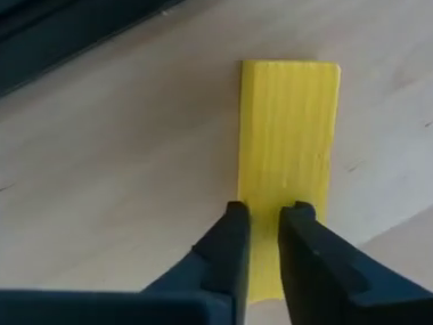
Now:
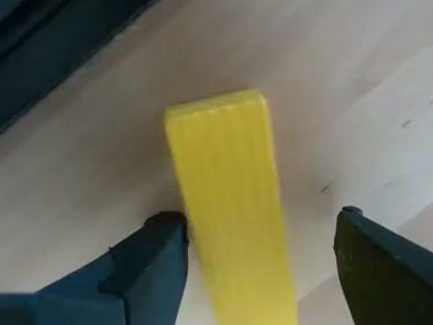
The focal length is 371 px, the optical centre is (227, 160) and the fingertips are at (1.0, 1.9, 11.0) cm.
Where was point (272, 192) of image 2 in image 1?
[325, 154]
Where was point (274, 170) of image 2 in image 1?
[331, 135]
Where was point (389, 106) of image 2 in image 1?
[416, 105]
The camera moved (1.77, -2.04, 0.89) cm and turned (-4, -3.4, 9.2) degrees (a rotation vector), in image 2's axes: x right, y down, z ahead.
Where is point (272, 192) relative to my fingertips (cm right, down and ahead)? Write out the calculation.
Match in image 1: (325, 154)
Lens distortion: small
Without the rotation = (325, 154) rotated by (4, 3.4, -9.2) degrees = (345, 110)
Shift in y = 110 − 192 = -82 px
Pixels from centre = 110 − 160 = -50 px
Depth = (focal length × move down − pixels from centre × move ahead) ÷ shift = (371 × (-2.04) − (-50) × 0.89) ÷ (-82) = (-756.84 − (-44.5)) ÷ (-82) = -712.34 ÷ (-82) = 8.7 cm
Right of the camera = (x − centre x) × depth ÷ focal length = (272 − 227) × 8.7 ÷ 371 = 1.1 cm
Down from the camera = (y − centre y) × depth ÷ focal length = (192 − 160) × 8.7 ÷ 371 = 0.8 cm
Offset = (right, down, depth) − fingertips = (1.1, 0.8, 8.7) − (1.0, 1.9, 11.0) = (0.1, -1.1, -2.3) cm
Between the fingers? no
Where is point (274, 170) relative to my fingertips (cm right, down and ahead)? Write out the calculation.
Match in image 1: (331, 135)
Lens distortion: small
Without the rotation = (331, 135) rotated by (4, 3.4, -9.2) degrees = (348, 90)
Shift in y = 90 − 170 = -80 px
Pixels from centre = 90 − 160 = -70 px
Depth = (focal length × move down − pixels from centre × move ahead) ÷ shift = (371 × (-2.04) − (-70) × 0.89) ÷ (-80) = (-756.84 − (-62.3)) ÷ (-80) = -694.54 ÷ (-80) = 8.7 cm
Right of the camera = (x − centre x) × depth ÷ focal length = (274 − 227) × 8.7 ÷ 371 = 1.1 cm
Down from the camera = (y − centre y) × depth ÷ focal length = (170 − 160) × 8.7 ÷ 371 = 0.2 cm
Offset = (right, down, depth) − fingertips = (1.1, 0.2, 8.7) − (1.0, 1.9, 11.0) = (0.1, -1.7, -2.3) cm
Between the fingers? no
